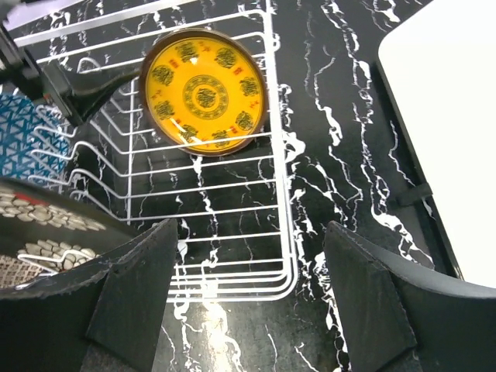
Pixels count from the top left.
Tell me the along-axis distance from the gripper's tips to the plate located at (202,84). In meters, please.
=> about 0.239 m
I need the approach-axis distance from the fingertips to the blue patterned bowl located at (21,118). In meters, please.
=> about 0.254 m
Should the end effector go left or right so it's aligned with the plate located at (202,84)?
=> left
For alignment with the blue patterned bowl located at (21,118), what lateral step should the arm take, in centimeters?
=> left: 30.7 cm
